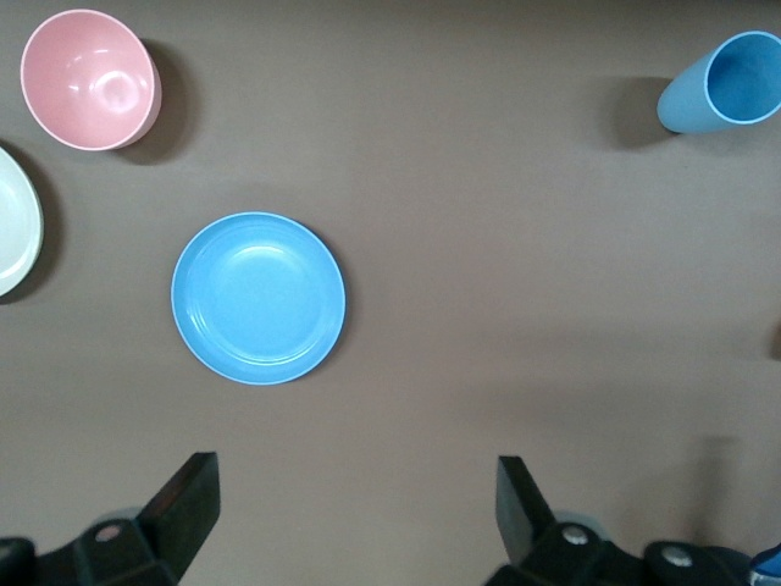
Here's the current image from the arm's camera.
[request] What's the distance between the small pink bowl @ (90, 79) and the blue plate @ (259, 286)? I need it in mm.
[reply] 288 mm
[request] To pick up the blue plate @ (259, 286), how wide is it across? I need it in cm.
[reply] 19.7 cm
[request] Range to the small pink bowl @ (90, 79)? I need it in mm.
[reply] 512 mm
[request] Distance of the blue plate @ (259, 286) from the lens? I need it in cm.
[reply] 54.9 cm
